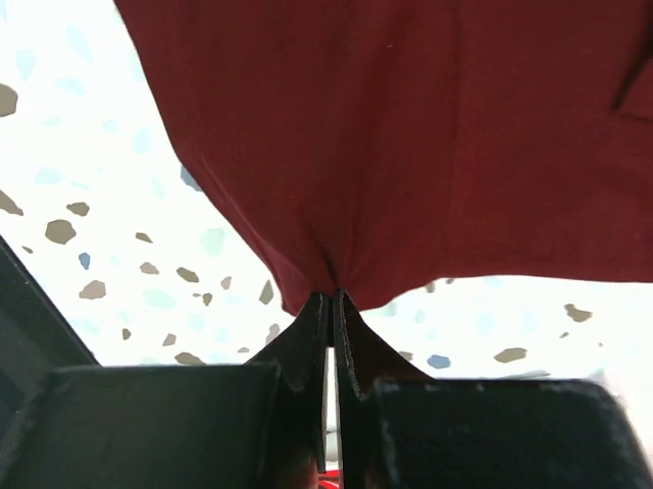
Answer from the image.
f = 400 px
Input: how far between the spot at pixel (x=235, y=134) and the spot at pixel (x=270, y=321)
[a] 5.6 centimetres
[b] 2.7 centimetres
[c] 1.3 centimetres
[d] 11.6 centimetres
Output: d
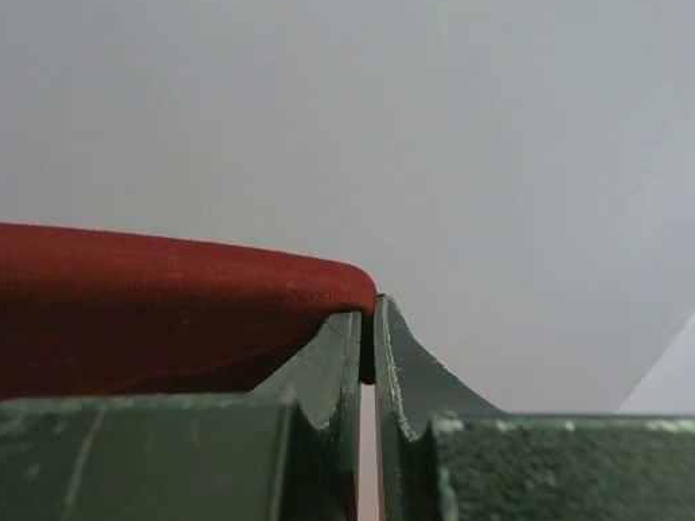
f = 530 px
Input: how far between the spot at pixel (x=26, y=420) and the spot at pixel (x=652, y=336)
[a] 59.7 centimetres
[b] 103.3 centimetres
Output: a
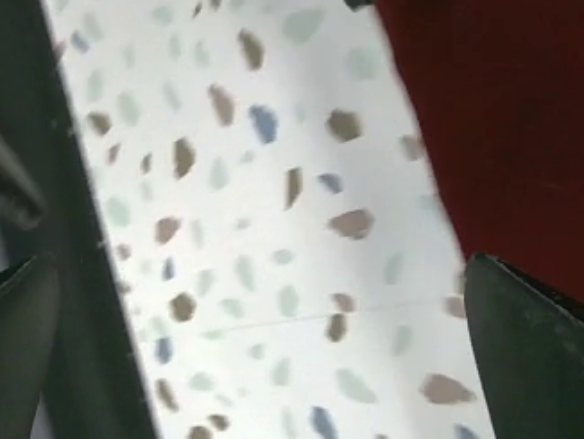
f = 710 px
Input: how far between the spot at pixel (x=269, y=258) and the spot at pixel (x=298, y=111)
[a] 32.3 centimetres
[b] 14.8 centimetres
[c] 6.8 centimetres
Output: c
